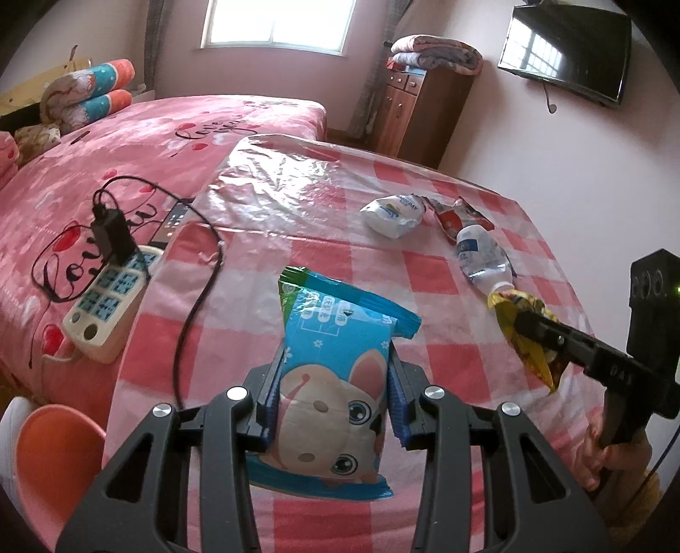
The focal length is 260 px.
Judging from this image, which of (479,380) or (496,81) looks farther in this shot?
(496,81)

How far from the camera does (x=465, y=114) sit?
1.203 meters

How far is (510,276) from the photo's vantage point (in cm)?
24.3

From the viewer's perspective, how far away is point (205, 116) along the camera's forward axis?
80.8 centimetres

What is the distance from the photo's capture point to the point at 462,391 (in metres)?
0.172

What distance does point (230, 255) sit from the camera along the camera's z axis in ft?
0.699

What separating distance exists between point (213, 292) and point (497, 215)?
0.477 metres

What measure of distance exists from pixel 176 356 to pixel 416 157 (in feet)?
5.637

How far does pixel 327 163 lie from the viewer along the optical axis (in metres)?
0.373

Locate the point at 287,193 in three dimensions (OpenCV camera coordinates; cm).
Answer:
(-5.7, -10.0, 29.5)

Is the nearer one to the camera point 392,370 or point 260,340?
point 392,370

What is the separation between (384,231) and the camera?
272 mm

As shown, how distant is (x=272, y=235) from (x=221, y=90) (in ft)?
8.748

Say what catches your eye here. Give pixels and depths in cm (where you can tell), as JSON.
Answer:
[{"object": "white pack", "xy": [393, 211], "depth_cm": 29.6}, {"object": "bed", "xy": [170, 141], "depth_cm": 60.1}, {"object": "red wrapper", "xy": [453, 217], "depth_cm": 30.7}, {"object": "checked table", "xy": [332, 264], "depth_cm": 23.3}, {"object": "crushed bottle", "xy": [483, 260], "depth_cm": 26.6}, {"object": "cable", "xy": [200, 298]}]

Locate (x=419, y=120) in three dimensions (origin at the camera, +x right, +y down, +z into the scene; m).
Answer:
(0.504, -0.954, 1.312)

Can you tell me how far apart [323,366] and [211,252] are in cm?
16.7

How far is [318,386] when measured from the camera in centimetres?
8.6

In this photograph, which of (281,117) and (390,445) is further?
(281,117)
